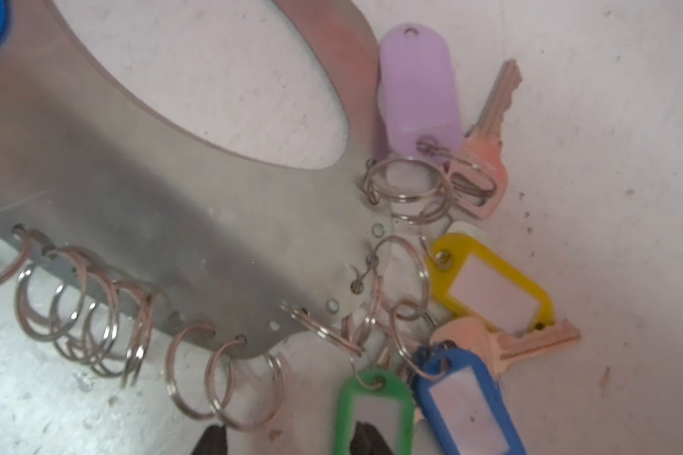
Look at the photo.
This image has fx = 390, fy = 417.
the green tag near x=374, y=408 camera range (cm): 11.7
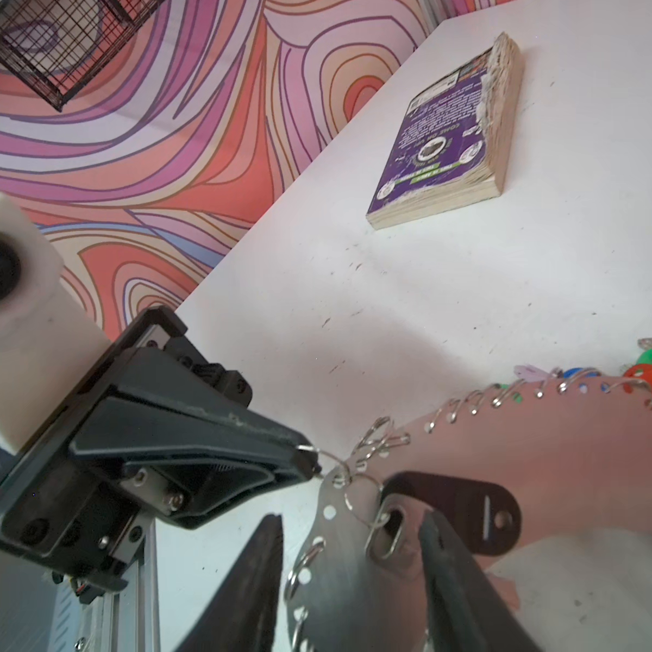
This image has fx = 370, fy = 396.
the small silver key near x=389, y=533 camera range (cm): 11.8
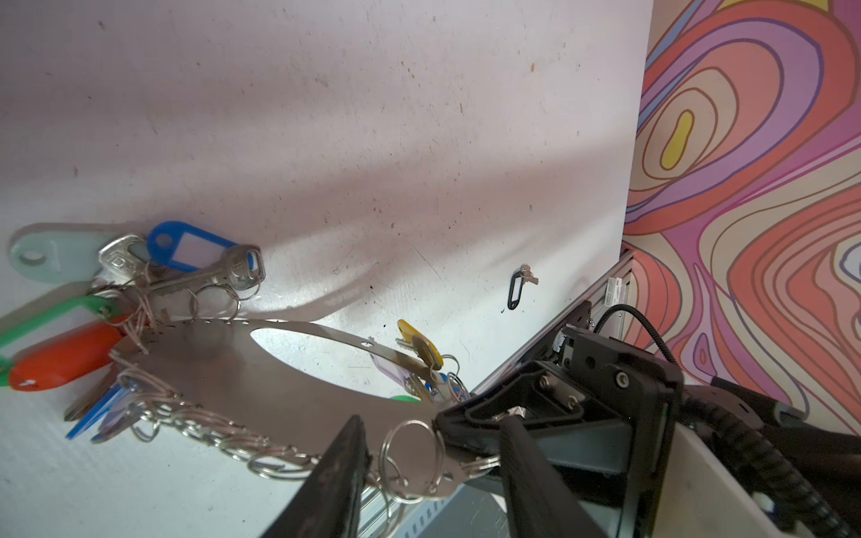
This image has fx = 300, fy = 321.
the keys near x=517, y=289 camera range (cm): 38.3
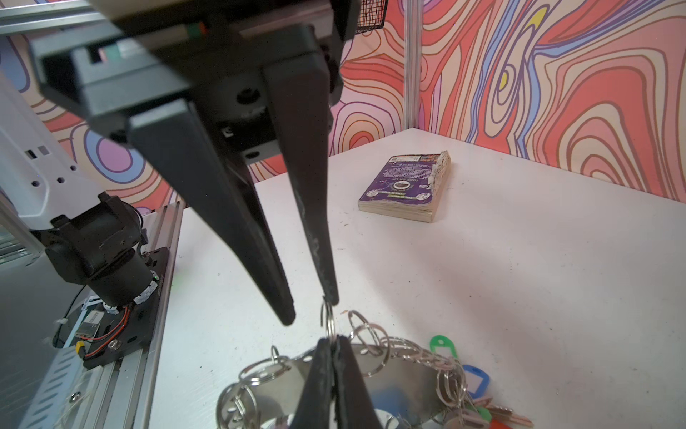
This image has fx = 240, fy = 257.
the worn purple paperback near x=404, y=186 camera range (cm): 44.3
